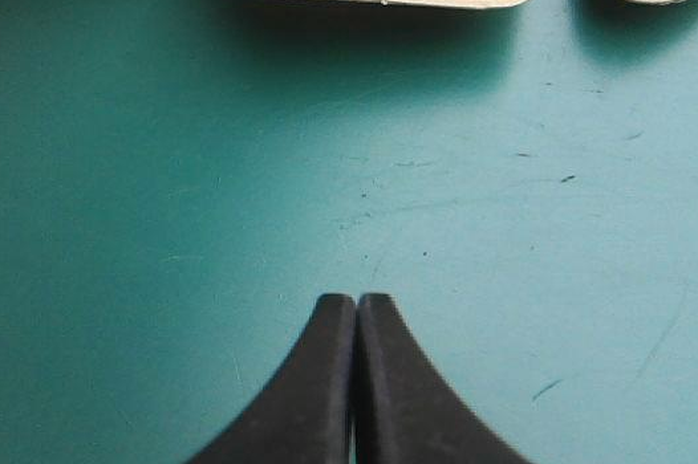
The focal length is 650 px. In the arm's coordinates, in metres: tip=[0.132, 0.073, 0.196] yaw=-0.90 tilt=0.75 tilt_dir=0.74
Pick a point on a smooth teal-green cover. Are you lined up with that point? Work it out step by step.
Smooth teal-green cover: at (177, 158)
Going straight down, the gripper lands at: (370, 386)
Offset right in the image ~ -0.080 m
Offset up in the image ~ 0.088 m
Image right, in the arm's axes = (cos(yaw), sin(yaw)) = (cos(-0.90), sin(-0.90)) = (0.622, -0.783)
Image up, in the arm's axes = (-sin(yaw), cos(yaw)) = (0.783, 0.622)
Move = offset right * image right + offset up * image up = -0.080 * (0.622, -0.783) + 0.088 * (0.783, 0.622) = (0.019, 0.117) m
New position = tip + move = (0.132, 0.073) + (0.019, 0.117) = (0.151, 0.190) m
Length of the move = sqrt(0.019**2 + 0.117**2) = 0.119 m
Lined up (within 0.02 m)? 0.119 >= 0.02, so no
